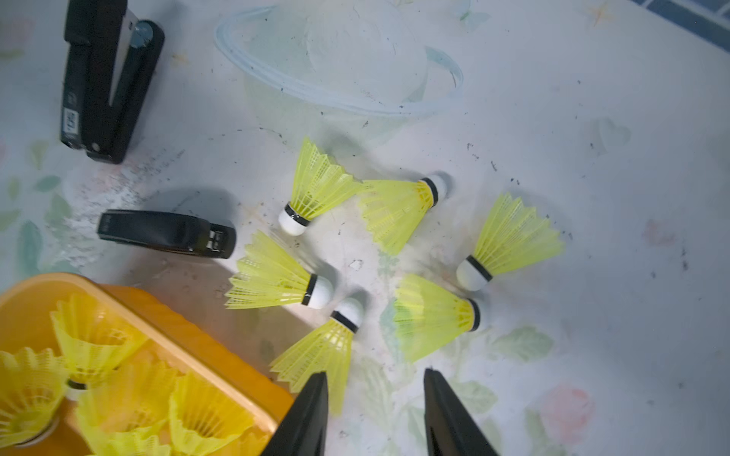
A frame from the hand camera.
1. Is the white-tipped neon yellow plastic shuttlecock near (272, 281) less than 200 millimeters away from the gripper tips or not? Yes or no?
yes
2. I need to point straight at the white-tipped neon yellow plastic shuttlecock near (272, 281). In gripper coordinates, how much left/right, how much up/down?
left by 8.3 centimeters, down by 4.5 centimeters
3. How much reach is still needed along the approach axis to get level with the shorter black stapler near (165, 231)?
roughly 12.6 centimeters
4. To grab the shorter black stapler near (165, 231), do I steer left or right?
left
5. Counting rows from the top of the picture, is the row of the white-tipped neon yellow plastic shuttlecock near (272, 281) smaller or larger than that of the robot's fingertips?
smaller
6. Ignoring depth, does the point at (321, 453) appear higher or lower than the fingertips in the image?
lower
